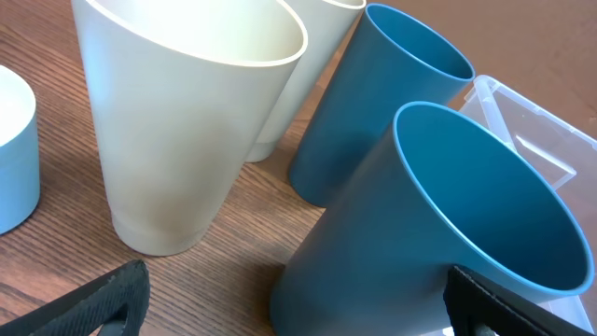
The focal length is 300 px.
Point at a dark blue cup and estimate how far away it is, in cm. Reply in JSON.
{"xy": [403, 66], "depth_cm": 18.9}
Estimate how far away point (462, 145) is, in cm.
15.4
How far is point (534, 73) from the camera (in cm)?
50.4
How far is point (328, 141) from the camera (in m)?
0.251
